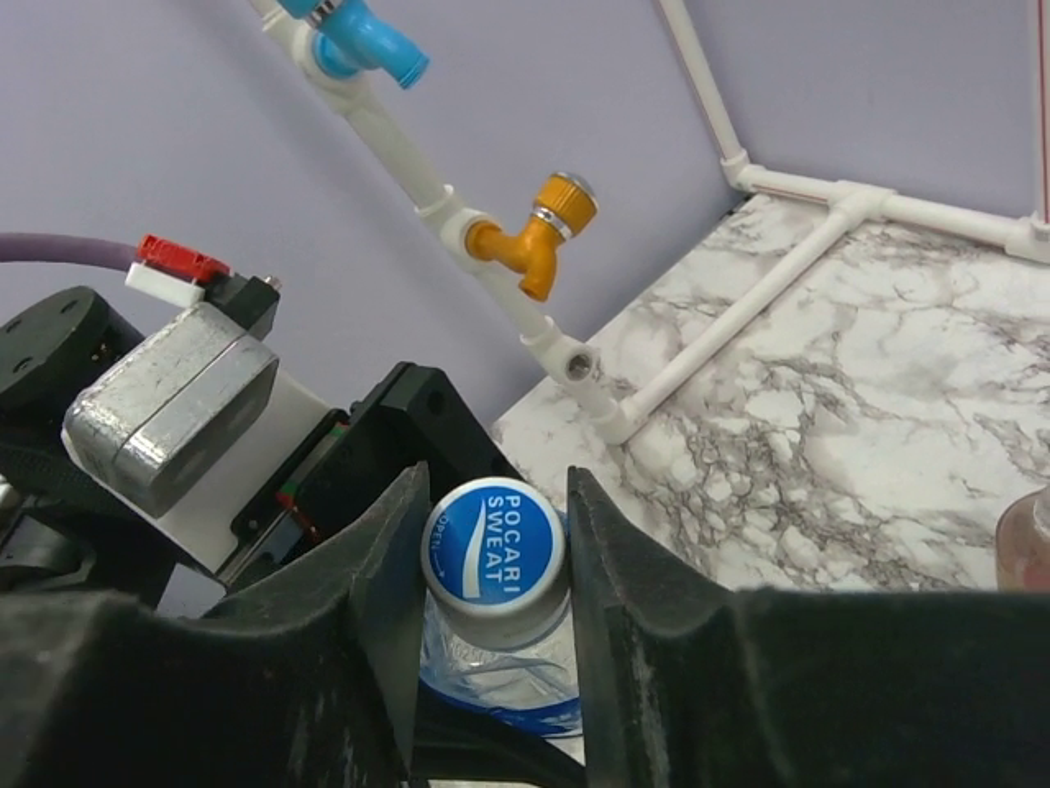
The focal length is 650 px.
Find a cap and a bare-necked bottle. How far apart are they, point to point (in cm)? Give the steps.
Cap: pixel (494, 534), depth: about 12.4 cm
Bare-necked bottle: pixel (1022, 534), depth: about 30.1 cm
Offset across the image: about 24.3 cm
Depth offset = 30.1 - 12.4 = 17.7 cm
Straight-line distance = sqrt(offset across the image^2 + depth offset^2) = sqrt(24.3^2 + 17.7^2) = 30.1 cm
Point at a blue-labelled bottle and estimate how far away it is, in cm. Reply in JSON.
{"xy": [497, 624], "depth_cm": 12.0}
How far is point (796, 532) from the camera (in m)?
0.519
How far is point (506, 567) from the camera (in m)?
0.121
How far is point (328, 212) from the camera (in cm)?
64.5
